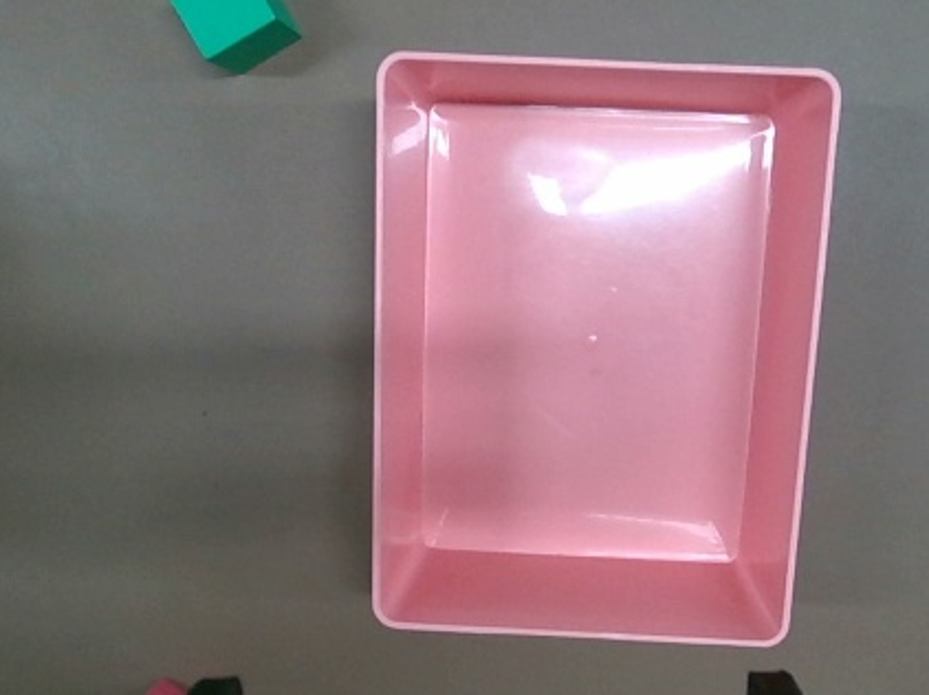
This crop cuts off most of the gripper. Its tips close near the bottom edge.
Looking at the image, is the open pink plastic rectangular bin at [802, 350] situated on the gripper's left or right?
right
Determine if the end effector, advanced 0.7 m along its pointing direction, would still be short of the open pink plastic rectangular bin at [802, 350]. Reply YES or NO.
NO
